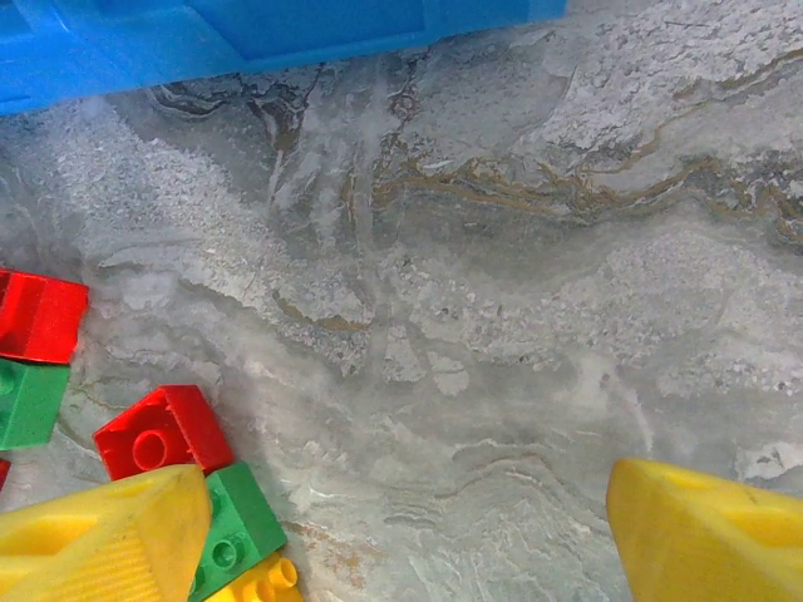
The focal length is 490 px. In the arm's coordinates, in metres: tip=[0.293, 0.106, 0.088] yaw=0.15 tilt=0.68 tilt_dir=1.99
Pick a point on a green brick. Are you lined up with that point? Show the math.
Green brick: at (239, 521)
Spot straight below the gripper: (454, 450)
Offset right in the image ~ -0.067 m
Offset up in the image ~ -0.020 m
Image right, in the arm's axes = (cos(yaw), sin(yaw)) = (cos(0.15), sin(0.15)) = (0.989, 0.149)
Image up, in the arm's axes = (-sin(yaw), cos(yaw)) = (-0.149, 0.989)
Move = offset right * image right + offset up * image up = -0.067 * (0.989, 0.149) + (-0.020) * (-0.149, 0.989) = (-0.063, -0.030) m
New position = tip + move = (0.293, 0.106) + (-0.063, -0.030) = (0.230, 0.076) m
Distance to move = sqrt((-0.063)**2 + (-0.030)**2) = 0.070 m
Lined up (within 0.02 m)? 0.070 >= 0.02, so no
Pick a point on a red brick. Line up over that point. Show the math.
Red brick: at (163, 429)
Spot straight below the gripper: (454, 450)
Offset right in the image ~ -0.094 m
Offset up in the image ~ 0.009 m
Image right, in the arm's axes = (cos(yaw), sin(yaw)) = (cos(0.15), sin(0.15)) = (0.989, 0.149)
Image up, in the arm's axes = (-sin(yaw), cos(yaw)) = (-0.149, 0.989)
Move = offset right * image right + offset up * image up = -0.094 * (0.989, 0.149) + 0.009 * (-0.149, 0.989) = (-0.094, -0.005) m
New position = tip + move = (0.293, 0.106) + (-0.094, -0.005) = (0.199, 0.101) m
Distance to move = sqrt((-0.094)**2 + (-0.005)**2) = 0.094 m
Lined up already (within 0.02 m)? 0.094 >= 0.02, so no
